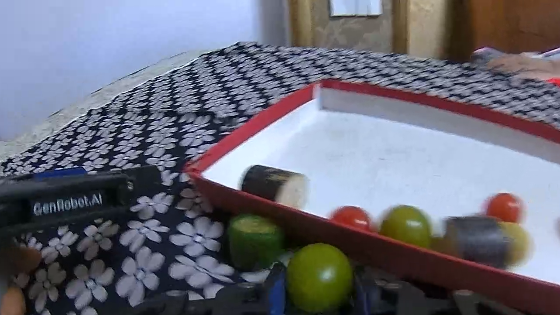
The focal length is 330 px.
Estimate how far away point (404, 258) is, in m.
0.16
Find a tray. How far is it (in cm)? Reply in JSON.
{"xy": [376, 148], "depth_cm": 28.9}
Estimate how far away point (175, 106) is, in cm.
43.0
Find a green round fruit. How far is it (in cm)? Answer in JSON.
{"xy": [320, 273], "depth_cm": 12.9}
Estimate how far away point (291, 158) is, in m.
0.28
